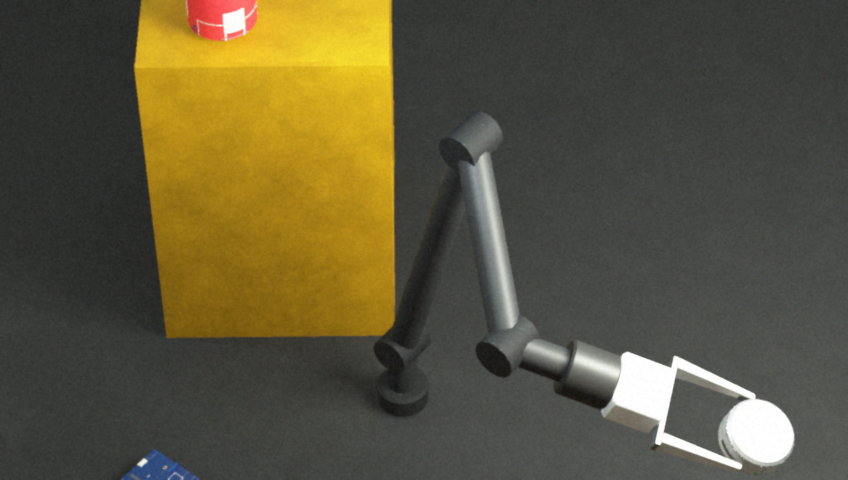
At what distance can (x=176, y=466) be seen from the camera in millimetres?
3360

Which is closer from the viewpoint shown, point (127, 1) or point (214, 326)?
point (214, 326)

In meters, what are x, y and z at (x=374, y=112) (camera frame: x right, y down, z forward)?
(-0.062, -0.160, 3.234)

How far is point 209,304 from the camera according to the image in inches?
137.67

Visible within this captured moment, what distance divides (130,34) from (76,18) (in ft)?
0.31

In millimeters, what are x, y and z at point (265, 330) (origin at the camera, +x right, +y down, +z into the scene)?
(-217, 124, 3537)

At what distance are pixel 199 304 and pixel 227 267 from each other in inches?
3.35

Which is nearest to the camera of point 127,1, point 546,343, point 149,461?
point 546,343

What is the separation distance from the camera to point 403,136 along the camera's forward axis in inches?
150.04

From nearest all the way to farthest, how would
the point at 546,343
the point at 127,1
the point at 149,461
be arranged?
the point at 546,343 → the point at 149,461 → the point at 127,1

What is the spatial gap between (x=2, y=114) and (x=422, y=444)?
88.7 centimetres

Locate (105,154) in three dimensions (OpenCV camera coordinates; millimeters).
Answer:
(-468, -126, 3789)

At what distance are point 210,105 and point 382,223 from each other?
0.30m

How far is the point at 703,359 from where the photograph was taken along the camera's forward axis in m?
3.52

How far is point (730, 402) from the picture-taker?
346.4cm

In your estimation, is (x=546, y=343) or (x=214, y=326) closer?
(x=546, y=343)

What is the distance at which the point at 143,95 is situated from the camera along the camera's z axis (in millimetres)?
3208

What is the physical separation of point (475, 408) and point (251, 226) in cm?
39.0

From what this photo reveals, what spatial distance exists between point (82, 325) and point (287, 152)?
46.8 centimetres

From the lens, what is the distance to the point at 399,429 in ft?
11.27

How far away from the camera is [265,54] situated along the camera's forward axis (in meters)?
3.19

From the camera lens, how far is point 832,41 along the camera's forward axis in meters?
3.95

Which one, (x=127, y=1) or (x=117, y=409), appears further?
(x=127, y=1)
